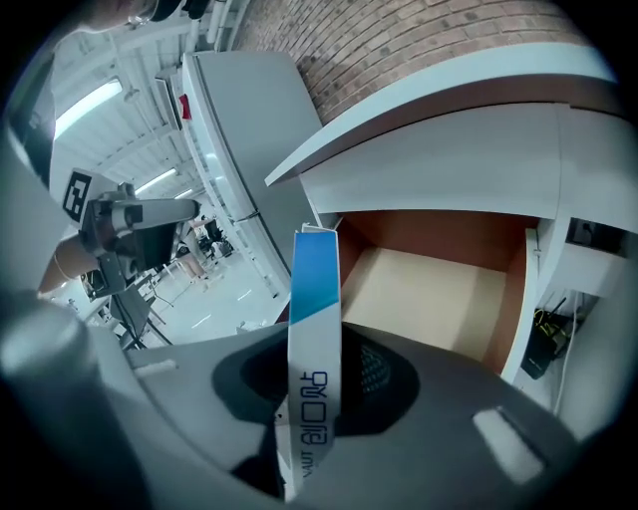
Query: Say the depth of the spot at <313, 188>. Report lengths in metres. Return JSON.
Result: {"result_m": 0.227}
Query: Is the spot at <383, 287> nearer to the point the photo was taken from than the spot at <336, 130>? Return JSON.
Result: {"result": false}
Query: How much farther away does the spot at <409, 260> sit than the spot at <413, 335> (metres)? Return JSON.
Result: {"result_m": 0.067}
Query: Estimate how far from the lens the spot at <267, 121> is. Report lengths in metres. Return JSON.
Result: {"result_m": 0.509}
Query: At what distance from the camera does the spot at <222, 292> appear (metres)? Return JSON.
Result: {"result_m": 2.060}
